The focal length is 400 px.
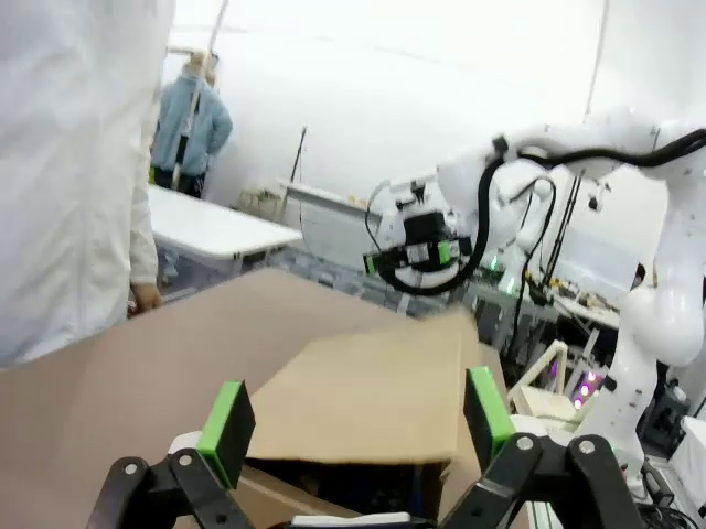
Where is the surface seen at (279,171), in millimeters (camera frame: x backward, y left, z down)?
(-4034, 769, -1034)

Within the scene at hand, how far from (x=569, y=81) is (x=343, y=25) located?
2421 millimetres

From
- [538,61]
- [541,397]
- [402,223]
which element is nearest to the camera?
[402,223]

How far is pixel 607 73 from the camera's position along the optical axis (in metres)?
3.33

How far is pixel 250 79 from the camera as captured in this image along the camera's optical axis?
3.90 meters

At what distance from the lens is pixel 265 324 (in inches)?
26.72

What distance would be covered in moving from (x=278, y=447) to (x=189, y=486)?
205mm

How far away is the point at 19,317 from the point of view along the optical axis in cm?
37.4

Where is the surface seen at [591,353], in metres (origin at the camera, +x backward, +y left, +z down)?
(-2.329, -1.601, 0.555)

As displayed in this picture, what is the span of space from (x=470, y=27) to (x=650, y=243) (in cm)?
270.6

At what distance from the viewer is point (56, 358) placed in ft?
1.26

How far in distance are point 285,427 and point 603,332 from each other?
2633mm

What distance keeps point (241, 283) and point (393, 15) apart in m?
3.85

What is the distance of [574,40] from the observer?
10.819 ft

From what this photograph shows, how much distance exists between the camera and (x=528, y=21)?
334.2cm

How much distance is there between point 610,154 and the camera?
21.23 inches

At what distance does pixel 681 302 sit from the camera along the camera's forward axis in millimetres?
520

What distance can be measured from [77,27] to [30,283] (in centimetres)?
31.3

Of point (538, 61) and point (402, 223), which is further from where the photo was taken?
point (538, 61)

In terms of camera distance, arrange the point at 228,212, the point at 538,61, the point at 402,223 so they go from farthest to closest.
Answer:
the point at 538,61 > the point at 228,212 > the point at 402,223

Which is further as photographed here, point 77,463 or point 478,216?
point 478,216

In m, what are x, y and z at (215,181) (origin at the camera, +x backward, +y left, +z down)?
(-4.172, 1.522, -0.988)

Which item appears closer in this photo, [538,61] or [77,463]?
[77,463]
